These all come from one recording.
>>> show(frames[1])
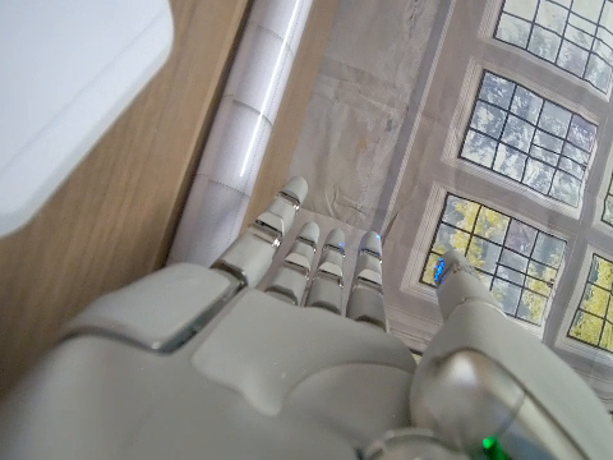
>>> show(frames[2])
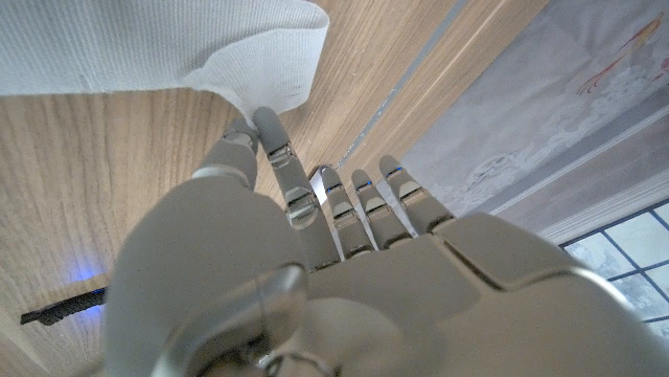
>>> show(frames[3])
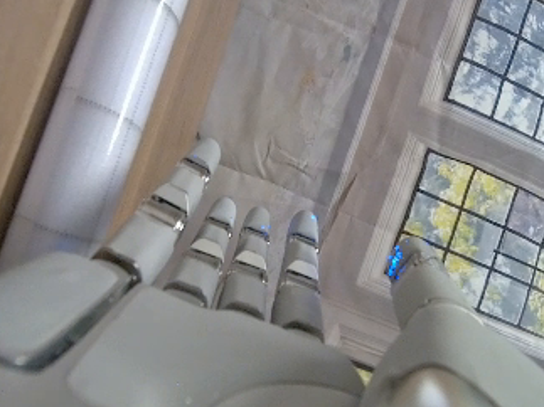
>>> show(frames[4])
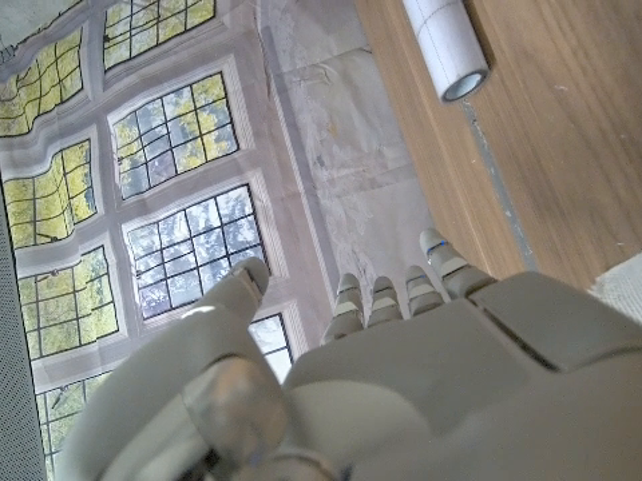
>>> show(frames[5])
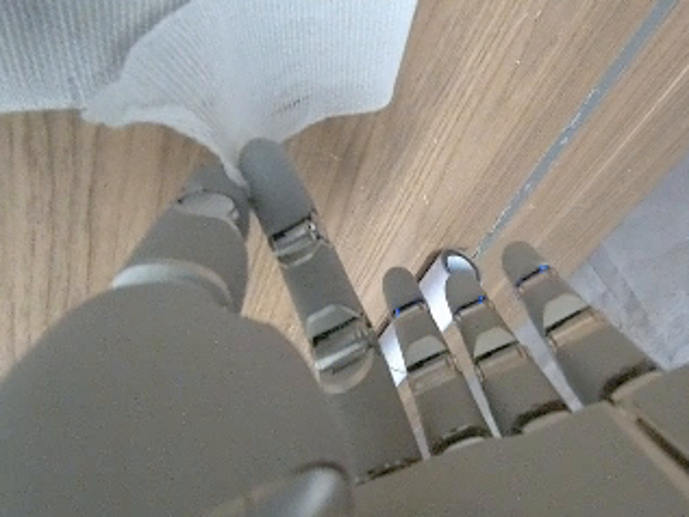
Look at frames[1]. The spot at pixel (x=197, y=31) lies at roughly 16.0 centimetres from the camera.
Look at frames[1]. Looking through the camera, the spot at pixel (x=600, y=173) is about 50.2 centimetres away.
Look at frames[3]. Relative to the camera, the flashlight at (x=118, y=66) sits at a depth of 15.4 centimetres.
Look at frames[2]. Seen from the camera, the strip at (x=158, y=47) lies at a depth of 11.7 centimetres.
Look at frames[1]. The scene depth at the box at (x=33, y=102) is 6.5 centimetres.
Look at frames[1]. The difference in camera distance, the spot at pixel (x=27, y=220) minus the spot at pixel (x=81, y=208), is -5.2 centimetres.
